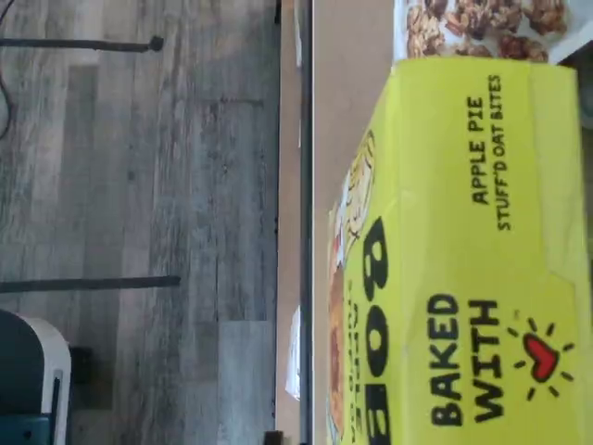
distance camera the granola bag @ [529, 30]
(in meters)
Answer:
0.217 m
